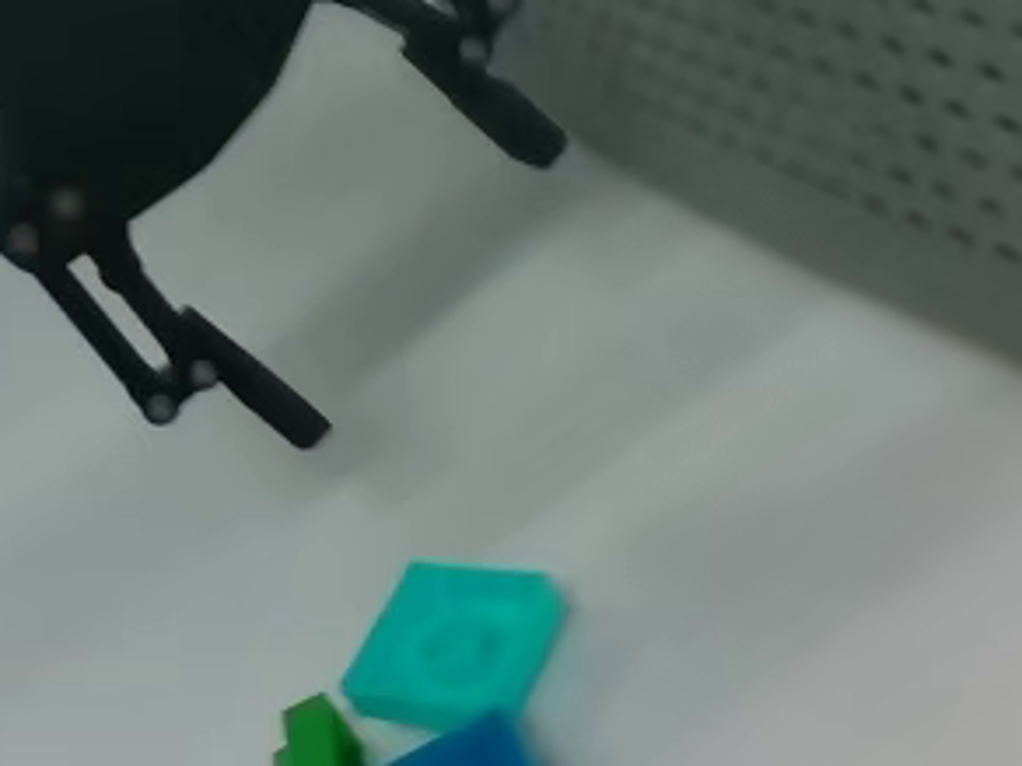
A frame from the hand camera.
The camera sees the blocks at a depth of 40cm.
Measured across, one of the blocks comes to 4cm.
